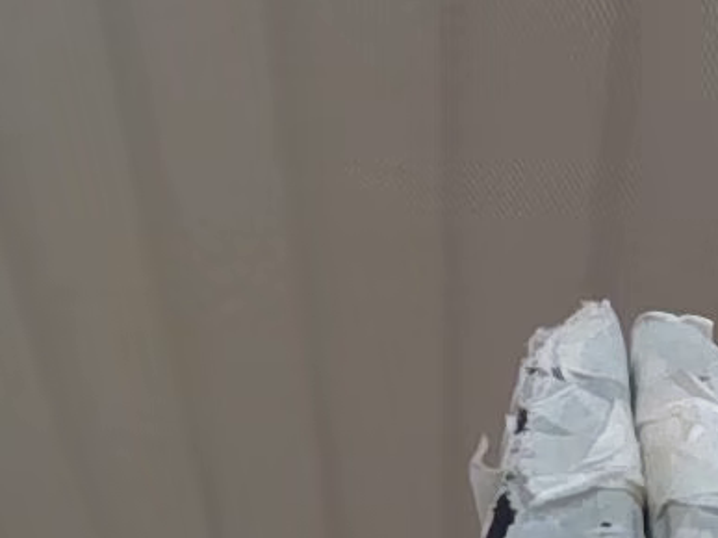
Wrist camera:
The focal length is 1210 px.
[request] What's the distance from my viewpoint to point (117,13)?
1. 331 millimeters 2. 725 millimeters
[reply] 1. 331 millimeters
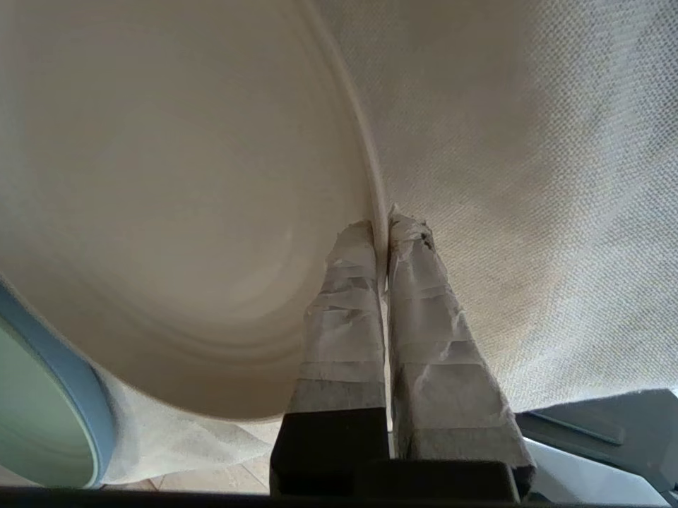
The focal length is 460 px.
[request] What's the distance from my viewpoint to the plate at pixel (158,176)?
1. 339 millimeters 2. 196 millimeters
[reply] 2. 196 millimeters
